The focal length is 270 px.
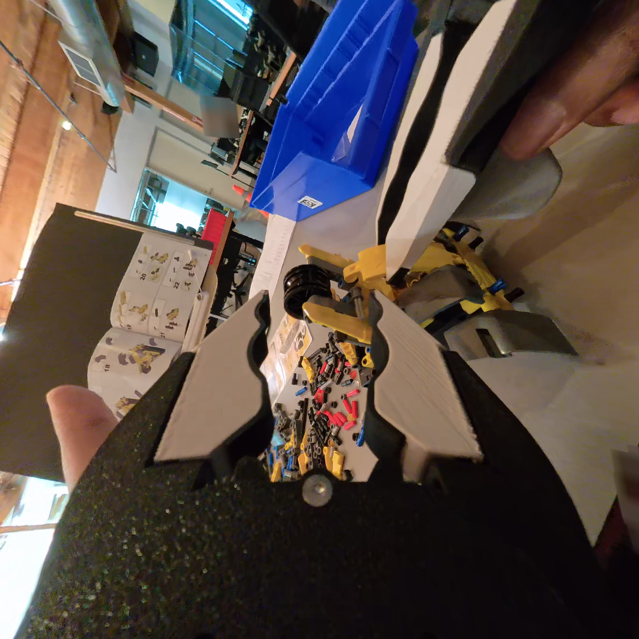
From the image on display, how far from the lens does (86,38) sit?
3.239m

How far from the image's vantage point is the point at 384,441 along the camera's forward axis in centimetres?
7.1

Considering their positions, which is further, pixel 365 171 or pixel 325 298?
pixel 365 171

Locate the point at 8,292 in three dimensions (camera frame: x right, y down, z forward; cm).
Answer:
(-470.5, -41.0, 405.6)

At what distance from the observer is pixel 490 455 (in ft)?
0.203

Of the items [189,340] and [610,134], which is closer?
[610,134]

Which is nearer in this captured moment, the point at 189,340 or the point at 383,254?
the point at 383,254

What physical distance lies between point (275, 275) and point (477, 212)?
20.12 inches

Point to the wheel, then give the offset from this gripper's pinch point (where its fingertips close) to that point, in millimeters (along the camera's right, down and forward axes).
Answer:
(304, 287), offset (-9, -5, 5)

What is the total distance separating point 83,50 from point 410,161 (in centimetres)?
546.6

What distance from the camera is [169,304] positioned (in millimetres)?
473

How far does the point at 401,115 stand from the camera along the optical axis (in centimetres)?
14.4

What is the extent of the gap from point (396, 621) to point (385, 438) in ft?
0.114

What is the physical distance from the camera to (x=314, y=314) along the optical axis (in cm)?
14.5

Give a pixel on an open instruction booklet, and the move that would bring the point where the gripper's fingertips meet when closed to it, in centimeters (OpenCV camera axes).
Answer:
(145,311), offset (-30.2, 0.0, 31.2)

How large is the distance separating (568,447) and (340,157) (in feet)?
1.405

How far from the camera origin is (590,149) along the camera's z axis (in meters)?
0.148

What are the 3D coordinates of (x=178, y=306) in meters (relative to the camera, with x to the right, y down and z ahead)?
(-0.250, -0.023, 0.475)

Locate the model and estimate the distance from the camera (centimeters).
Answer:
(363, 273), 15.2 centimeters

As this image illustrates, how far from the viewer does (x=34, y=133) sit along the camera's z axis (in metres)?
3.883
